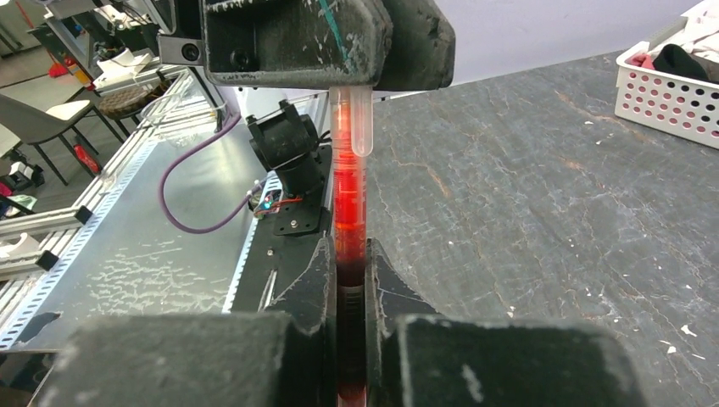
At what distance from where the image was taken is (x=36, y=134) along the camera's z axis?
2.247 metres

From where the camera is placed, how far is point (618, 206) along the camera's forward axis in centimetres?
42.1

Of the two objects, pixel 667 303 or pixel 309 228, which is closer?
pixel 667 303

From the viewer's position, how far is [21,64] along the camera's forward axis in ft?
15.727

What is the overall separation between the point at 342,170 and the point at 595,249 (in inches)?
15.55

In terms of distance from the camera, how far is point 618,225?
404mm

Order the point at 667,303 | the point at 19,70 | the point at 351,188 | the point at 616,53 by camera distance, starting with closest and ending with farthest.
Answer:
1. the point at 351,188
2. the point at 667,303
3. the point at 616,53
4. the point at 19,70

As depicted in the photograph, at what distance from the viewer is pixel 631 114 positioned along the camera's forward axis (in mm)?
501

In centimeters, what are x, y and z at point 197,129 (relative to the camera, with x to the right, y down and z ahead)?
(-37.5, -17.7, 85.6)

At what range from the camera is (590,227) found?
0.412 m

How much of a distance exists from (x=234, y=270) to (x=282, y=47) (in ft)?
1.468

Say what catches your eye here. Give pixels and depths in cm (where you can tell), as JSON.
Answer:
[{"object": "red pen", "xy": [348, 216], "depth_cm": 10.5}, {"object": "basket", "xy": [670, 86], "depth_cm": 43.6}, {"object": "clear cap", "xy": [362, 127]}]

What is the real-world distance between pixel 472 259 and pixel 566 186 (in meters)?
0.161

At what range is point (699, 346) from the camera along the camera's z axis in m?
0.308

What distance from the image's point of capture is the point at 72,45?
3.646m

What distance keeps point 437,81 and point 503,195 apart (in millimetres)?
432

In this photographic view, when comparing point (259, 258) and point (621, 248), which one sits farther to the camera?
point (259, 258)

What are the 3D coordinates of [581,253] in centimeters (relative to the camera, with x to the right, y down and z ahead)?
(24.2, 5.2, 39.4)
